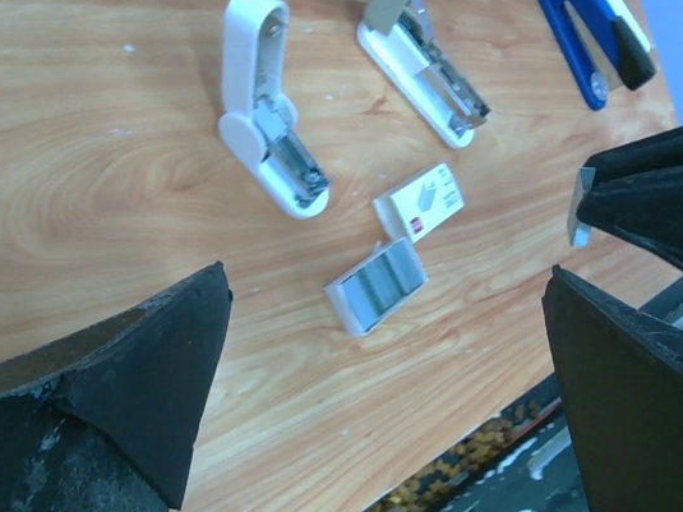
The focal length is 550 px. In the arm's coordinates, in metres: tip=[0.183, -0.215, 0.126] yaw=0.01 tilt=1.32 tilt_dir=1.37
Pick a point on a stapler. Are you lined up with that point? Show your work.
Stapler: pixel (601, 37)
Where the gripper would land if lowered vertically: (206, 329)
Error right in the picture ≈ 0.310 m
Error up in the picture ≈ 0.285 m
Picture right, in the arm's axes = (cos(yaw), sin(yaw)) = (cos(0.01), sin(0.01)) = (1.000, 0.010)
Picture up, in the arm's axes = (-sin(yaw), cos(yaw)) = (-0.010, 1.000)
Move = error right · picture right + error up · picture up = 0.310 · (1.000, 0.010) + 0.285 · (-0.010, 1.000) = (0.307, 0.288) m
New position = tip + move = (0.183, -0.215) + (0.307, 0.288) = (0.490, 0.073) m
Distance to move = √(0.307² + 0.288²) = 0.421 m
Lined up (within 0.02 m)? 0.421 ≥ 0.02, so no
